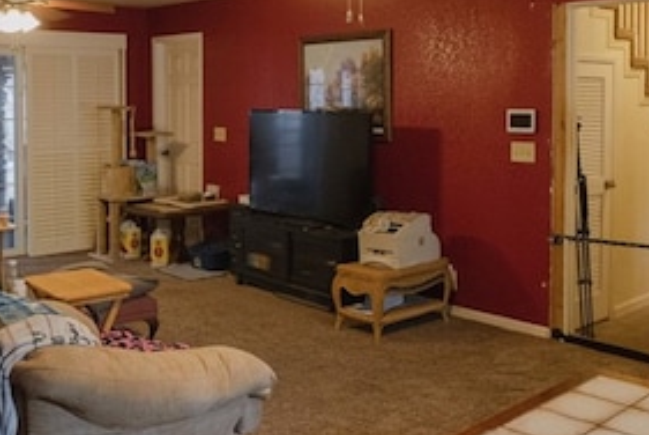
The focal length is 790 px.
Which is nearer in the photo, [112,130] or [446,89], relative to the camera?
[446,89]

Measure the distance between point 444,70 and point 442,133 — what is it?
1.40ft

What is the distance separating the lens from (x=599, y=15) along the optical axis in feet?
16.7

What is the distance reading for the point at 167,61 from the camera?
7.91 metres

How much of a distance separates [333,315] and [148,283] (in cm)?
141

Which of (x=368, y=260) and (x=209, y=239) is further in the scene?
(x=209, y=239)

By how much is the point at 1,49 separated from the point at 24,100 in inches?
19.6

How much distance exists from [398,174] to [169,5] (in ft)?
10.8

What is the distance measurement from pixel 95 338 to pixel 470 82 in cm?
344

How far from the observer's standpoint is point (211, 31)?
281 inches

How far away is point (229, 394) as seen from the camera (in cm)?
254

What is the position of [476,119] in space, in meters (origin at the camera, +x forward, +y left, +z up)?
(5.21, -1.00, 0.66)

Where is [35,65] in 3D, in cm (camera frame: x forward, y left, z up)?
(715, 267, 140)

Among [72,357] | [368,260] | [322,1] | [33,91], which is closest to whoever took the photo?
[72,357]

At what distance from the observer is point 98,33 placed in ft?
24.6

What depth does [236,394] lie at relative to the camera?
102 inches

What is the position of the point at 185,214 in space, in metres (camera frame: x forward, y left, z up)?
(6.88, 1.20, 0.05)

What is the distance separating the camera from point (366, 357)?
4.63 meters

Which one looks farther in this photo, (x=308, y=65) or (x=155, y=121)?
(x=155, y=121)

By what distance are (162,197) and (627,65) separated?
14.0ft

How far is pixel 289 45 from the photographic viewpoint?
6414mm

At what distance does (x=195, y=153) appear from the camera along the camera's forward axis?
769 cm

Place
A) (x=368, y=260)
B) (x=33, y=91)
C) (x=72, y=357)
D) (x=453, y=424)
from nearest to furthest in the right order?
(x=72, y=357)
(x=453, y=424)
(x=368, y=260)
(x=33, y=91)
